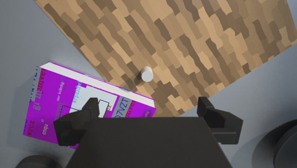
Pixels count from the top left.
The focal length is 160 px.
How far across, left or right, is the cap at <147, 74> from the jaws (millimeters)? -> left by 1
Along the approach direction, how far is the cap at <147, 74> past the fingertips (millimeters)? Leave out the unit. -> 93
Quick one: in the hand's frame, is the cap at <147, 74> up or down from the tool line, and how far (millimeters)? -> up by 3
